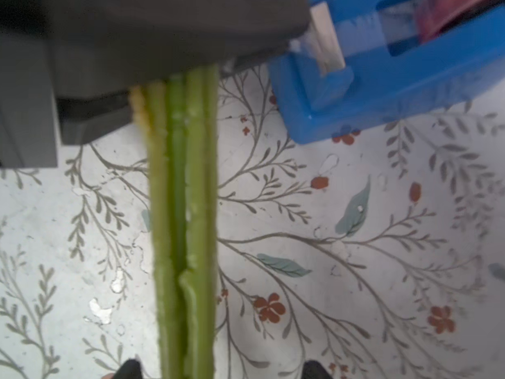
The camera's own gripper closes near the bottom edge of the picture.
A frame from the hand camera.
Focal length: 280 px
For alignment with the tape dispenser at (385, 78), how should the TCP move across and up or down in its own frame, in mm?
65 millimeters right, 86 millimeters up

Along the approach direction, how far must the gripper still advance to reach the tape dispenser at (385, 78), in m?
Approximately 0.061 meters

